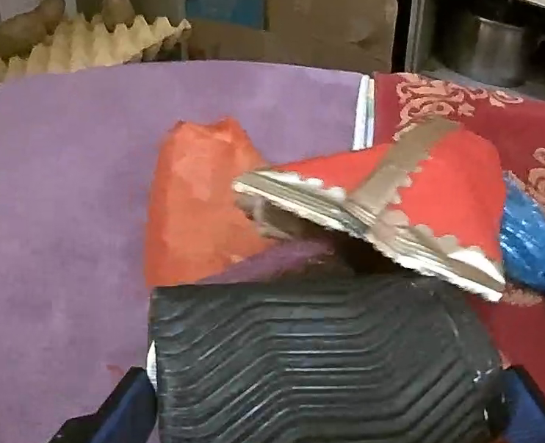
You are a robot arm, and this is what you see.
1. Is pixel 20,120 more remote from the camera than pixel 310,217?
Yep
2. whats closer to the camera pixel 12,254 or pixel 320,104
Pixel 12,254
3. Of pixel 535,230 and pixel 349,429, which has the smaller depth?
Pixel 349,429
